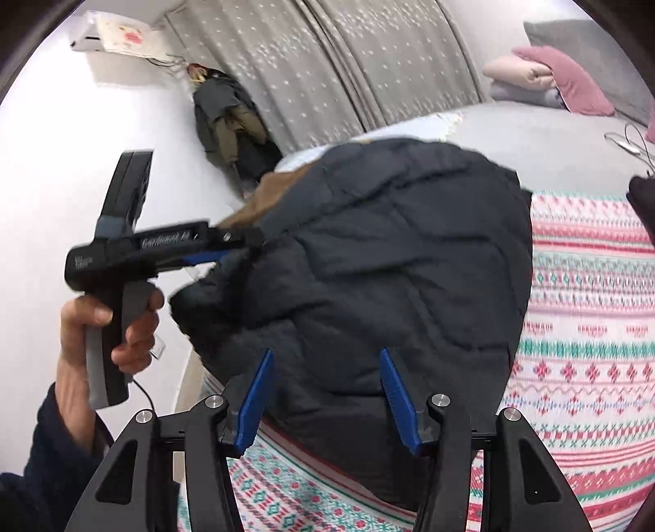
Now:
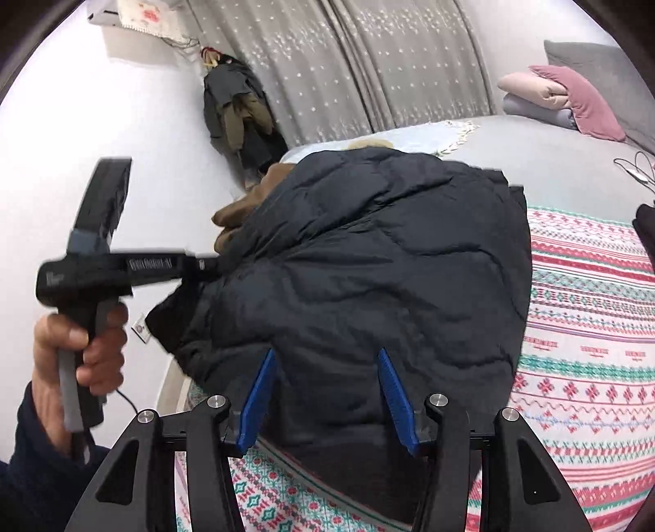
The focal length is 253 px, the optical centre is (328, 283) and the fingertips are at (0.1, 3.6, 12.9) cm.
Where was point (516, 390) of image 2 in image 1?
[513, 376]
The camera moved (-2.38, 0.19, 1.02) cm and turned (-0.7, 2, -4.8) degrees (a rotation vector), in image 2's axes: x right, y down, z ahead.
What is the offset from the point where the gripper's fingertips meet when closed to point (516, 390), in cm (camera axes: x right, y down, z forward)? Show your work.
Match in image 1: (513, 376)
Lens distortion: too large to triangulate
Estimated depth ≈ 14.6 cm
Right of the camera ≈ 14.9 cm
Down from the camera ≈ 8.5 cm
From the fingertips = (right, down, depth) - fingertips = (14.9, 8.5, 14.6) - (0.1, 3.6, 12.9) = (14.8, 4.9, 1.7) cm
Would the fingertips close on that exact spot? no
